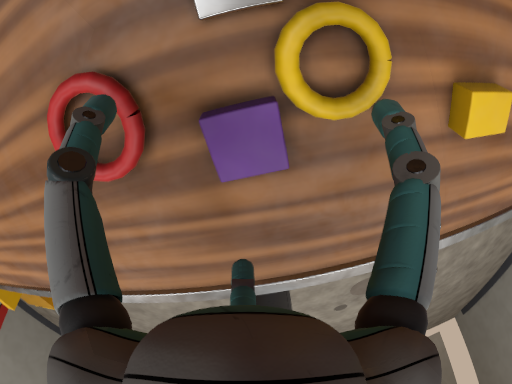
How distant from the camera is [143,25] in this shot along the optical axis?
0.134 m

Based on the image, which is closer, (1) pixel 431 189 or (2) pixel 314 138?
(1) pixel 431 189

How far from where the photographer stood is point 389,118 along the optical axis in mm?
115

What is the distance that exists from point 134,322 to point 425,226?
3464 mm

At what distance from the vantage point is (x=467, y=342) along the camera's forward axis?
334.5 centimetres

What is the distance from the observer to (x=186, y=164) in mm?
212

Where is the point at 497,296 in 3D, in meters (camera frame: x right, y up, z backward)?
(4.717, -2.041, -2.644)

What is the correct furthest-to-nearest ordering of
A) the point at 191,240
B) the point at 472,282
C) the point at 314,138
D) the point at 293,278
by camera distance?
1. the point at 472,282
2. the point at 293,278
3. the point at 191,240
4. the point at 314,138

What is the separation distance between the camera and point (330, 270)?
31.9cm

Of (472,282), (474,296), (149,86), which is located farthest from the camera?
(474,296)

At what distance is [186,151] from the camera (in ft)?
0.668

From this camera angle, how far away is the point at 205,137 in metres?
0.178

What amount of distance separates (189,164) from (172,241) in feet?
0.375

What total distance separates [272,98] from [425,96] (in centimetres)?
14.8

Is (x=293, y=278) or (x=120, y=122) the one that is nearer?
(x=120, y=122)

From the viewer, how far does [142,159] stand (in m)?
0.205

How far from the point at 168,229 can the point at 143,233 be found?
0.036 m

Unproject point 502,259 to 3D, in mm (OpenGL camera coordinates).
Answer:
(4229, -1158, -2433)

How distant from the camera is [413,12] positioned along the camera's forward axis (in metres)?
0.127

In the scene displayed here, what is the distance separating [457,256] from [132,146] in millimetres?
3137

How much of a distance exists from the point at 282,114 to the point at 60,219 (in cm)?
16.9

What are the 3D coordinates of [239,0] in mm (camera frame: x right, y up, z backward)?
(-11, 128, -124)

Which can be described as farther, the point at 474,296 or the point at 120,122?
the point at 474,296
